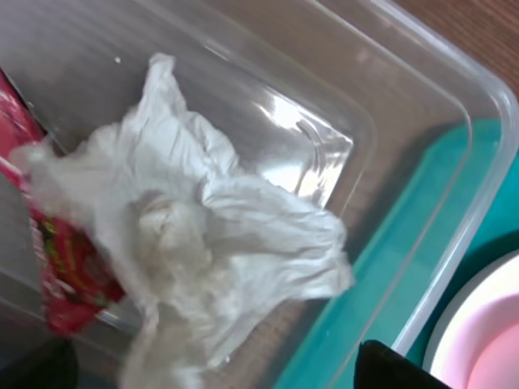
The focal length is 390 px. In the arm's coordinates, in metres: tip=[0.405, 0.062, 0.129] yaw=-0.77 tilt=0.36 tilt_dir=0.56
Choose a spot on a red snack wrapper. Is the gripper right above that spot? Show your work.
Red snack wrapper: at (81, 288)
Where the gripper would land: (196, 251)
Gap right in the picture ~ -0.051 m
Gap up in the picture ~ -0.003 m
Picture right, in the arm's axes = (cos(yaw), sin(yaw)) = (cos(-0.77), sin(-0.77)) = (0.718, -0.696)
Picture up, in the arm's axes = (-sin(yaw), cos(yaw)) = (0.696, 0.718)
Move = gap right * picture right + gap up * picture up = -0.051 * (0.718, -0.696) + (-0.003) * (0.696, 0.718) = (-0.039, 0.033) m
Target = tip + move = (0.405, 0.062) + (-0.039, 0.033) = (0.366, 0.095) m
Distance to move = sqrt((-0.039)**2 + 0.033**2) = 0.051 m
Lined up (within 0.02 m)? 0.051 >= 0.02, so no
